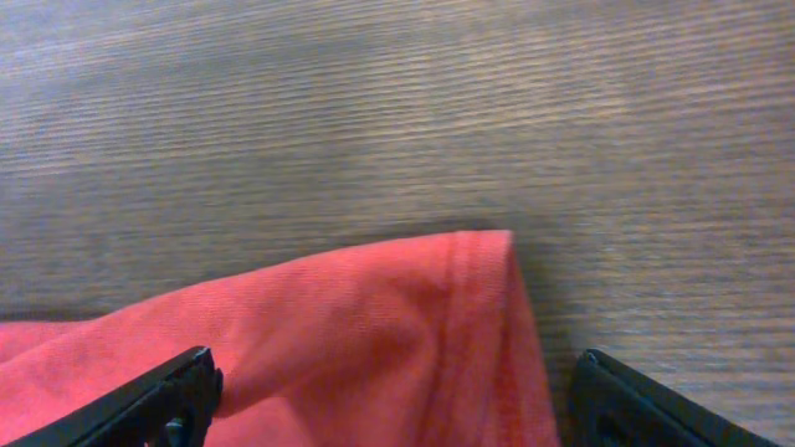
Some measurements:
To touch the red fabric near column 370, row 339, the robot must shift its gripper 6 mm to the left, 2 mm up and 9 mm forward.
